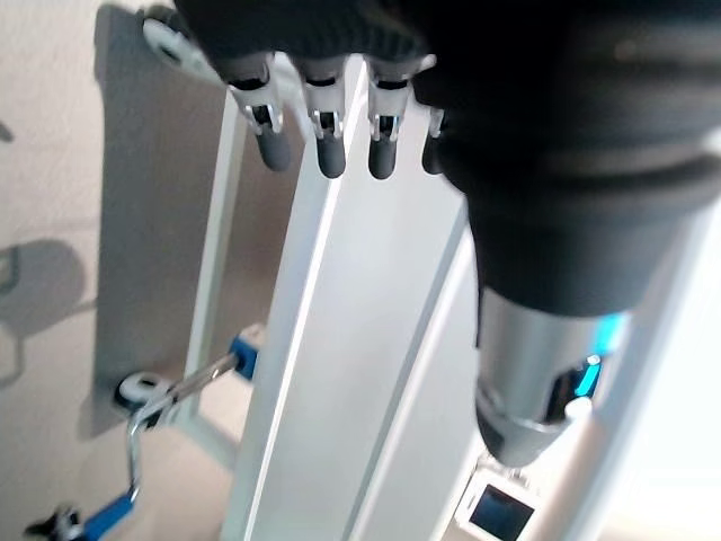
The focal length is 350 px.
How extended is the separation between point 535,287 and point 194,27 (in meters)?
0.088

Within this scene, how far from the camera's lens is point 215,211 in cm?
60.9

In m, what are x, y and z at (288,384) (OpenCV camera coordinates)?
(-0.081, 0.094, 0.356)

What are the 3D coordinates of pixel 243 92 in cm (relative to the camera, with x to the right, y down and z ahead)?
(-4.3, -6.8, 12.2)

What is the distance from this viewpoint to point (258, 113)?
0.135m

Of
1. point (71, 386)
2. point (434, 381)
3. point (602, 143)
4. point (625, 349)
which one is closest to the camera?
point (602, 143)

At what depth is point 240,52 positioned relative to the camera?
79 millimetres

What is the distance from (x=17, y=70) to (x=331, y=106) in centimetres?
56.0

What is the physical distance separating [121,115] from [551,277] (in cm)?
71.1

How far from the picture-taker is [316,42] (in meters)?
0.072

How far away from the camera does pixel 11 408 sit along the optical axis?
22.63 inches

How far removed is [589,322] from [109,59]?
717 mm

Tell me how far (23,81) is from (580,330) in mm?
682

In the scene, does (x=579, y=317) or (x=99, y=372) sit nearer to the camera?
(x=579, y=317)

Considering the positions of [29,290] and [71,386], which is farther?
[71,386]

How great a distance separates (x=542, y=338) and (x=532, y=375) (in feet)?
0.034

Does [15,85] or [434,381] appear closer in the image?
[434,381]

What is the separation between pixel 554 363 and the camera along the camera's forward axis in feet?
0.235

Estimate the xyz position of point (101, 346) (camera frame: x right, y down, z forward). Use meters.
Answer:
(-0.498, 0.103, 0.660)

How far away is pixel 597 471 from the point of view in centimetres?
23.9

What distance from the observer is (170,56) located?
22.08 inches

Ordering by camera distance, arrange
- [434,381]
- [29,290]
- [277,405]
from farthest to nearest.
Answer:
1. [29,290]
2. [277,405]
3. [434,381]

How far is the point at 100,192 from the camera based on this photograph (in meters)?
0.574
